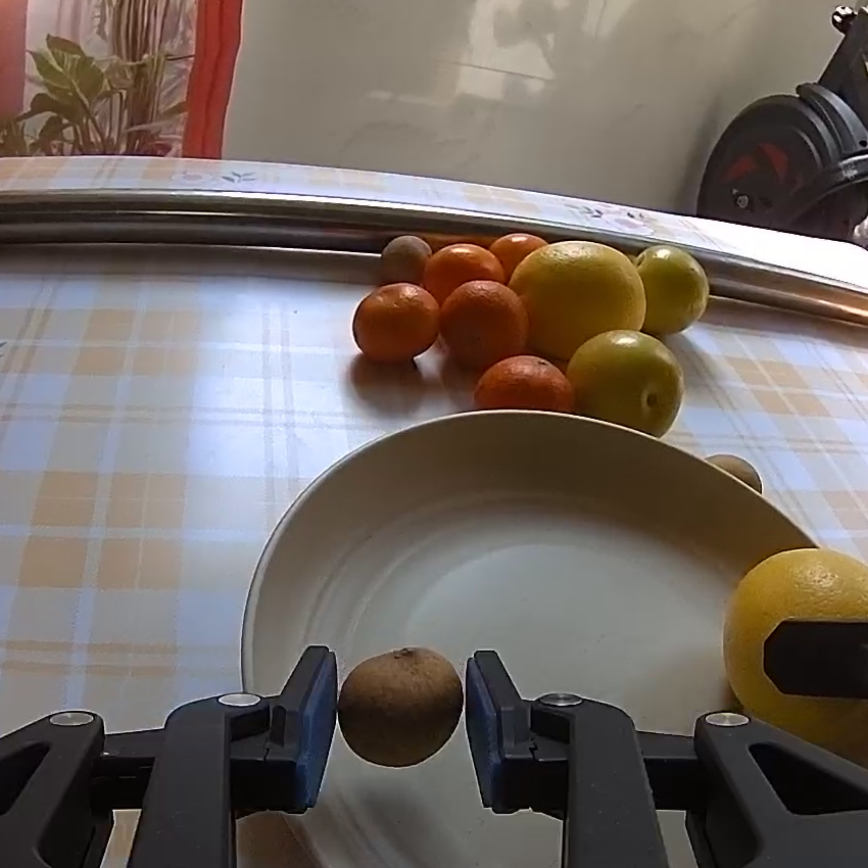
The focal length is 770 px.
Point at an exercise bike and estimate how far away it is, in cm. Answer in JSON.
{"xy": [810, 160], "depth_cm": 110.2}
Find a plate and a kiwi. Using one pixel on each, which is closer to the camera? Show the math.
Plate: at (583, 548), depth ≈ 24.7 cm
Kiwi: at (401, 700), depth ≈ 13.6 cm
Comparison: 13.6 < 24.7
Answer: kiwi
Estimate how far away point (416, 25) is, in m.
1.236
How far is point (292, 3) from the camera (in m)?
1.161
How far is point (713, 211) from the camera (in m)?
1.373
